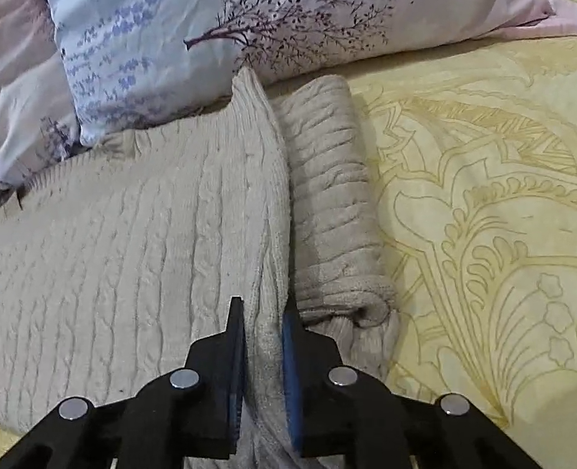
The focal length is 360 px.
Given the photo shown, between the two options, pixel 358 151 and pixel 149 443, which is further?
pixel 358 151

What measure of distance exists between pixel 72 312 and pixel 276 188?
12.3 centimetres

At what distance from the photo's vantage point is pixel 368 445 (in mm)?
59

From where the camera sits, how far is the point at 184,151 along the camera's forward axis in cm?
21.8

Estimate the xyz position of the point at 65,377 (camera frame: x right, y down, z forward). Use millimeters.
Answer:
(-104, 70, 139)

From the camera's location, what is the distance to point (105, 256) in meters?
0.176

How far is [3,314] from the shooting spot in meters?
0.184

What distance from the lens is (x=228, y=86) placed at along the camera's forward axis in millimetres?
239

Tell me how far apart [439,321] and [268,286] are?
0.064 metres

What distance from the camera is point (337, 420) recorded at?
0.070 meters

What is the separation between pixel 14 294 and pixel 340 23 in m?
0.278

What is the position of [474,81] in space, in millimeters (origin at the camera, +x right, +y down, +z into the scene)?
(115, -91, 185)

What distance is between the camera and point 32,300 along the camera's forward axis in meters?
0.180

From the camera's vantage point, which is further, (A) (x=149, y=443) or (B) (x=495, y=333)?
(B) (x=495, y=333)

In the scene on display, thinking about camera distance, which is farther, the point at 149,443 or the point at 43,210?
the point at 43,210

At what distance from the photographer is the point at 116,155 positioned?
10.70 inches

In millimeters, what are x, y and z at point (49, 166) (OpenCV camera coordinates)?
(-252, -70, 318)

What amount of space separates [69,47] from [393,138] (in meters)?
0.264

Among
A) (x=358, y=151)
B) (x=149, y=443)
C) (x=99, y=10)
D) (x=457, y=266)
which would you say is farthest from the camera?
(x=99, y=10)

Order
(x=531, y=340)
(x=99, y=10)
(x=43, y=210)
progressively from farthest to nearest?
1. (x=43, y=210)
2. (x=99, y=10)
3. (x=531, y=340)

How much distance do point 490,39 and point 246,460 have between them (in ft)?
0.928

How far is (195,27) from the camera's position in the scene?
204mm

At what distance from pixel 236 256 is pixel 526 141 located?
0.496 ft
